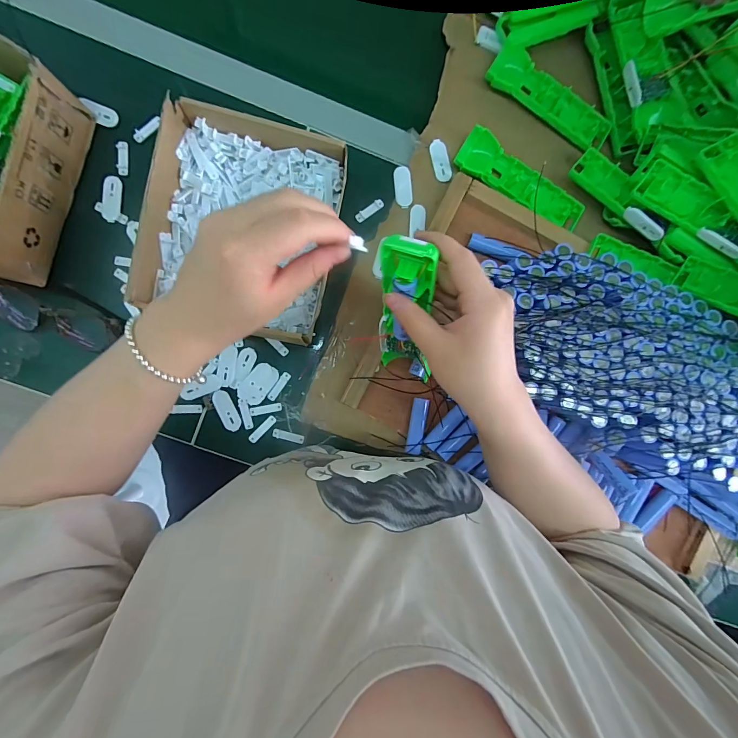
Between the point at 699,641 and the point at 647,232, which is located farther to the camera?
the point at 647,232

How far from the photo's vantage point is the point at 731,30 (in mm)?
379

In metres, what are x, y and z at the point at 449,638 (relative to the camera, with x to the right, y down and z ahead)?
(0.040, 0.133, 0.180)

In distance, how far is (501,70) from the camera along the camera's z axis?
0.44 metres

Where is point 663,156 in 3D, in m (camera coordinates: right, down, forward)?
(0.309, -0.223, 0.383)

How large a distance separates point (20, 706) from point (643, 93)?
0.71 meters

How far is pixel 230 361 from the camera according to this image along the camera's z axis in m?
0.42

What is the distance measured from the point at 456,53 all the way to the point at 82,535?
611 millimetres

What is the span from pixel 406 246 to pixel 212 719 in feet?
0.89

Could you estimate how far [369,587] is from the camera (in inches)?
8.04

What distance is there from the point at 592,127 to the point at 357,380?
1.361ft

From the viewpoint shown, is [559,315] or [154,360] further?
[559,315]

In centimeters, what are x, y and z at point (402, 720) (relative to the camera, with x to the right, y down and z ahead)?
(1.4, 15.1, 15.7)

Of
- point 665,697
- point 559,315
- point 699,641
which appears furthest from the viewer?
point 559,315

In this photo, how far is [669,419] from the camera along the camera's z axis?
380 millimetres

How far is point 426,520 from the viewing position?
25.3 centimetres

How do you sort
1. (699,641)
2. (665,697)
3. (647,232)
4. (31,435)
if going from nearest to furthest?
(665,697)
(699,641)
(31,435)
(647,232)

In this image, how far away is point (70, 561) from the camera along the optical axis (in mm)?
234

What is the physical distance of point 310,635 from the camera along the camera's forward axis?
0.591ft

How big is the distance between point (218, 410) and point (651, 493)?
0.52 meters

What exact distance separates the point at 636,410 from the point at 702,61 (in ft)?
1.33

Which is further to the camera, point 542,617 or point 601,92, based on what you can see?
point 601,92

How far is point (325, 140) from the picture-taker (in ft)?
1.23
